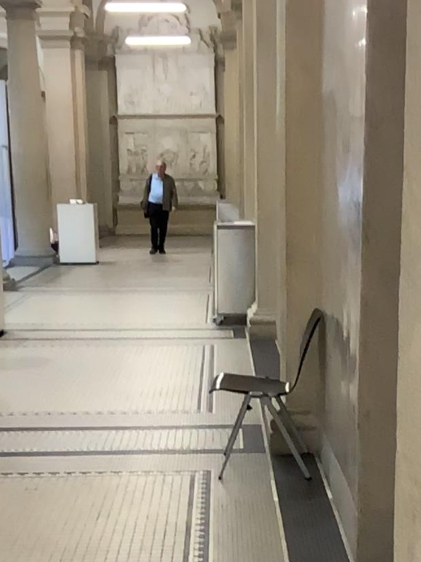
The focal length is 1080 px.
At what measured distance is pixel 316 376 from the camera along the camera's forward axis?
15.7 ft

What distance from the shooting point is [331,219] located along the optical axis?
4.57m

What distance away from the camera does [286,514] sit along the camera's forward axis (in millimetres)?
4648

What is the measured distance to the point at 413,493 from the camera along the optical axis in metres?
1.87

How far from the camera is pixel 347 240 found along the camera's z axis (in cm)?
432

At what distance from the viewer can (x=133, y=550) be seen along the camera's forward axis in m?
4.28
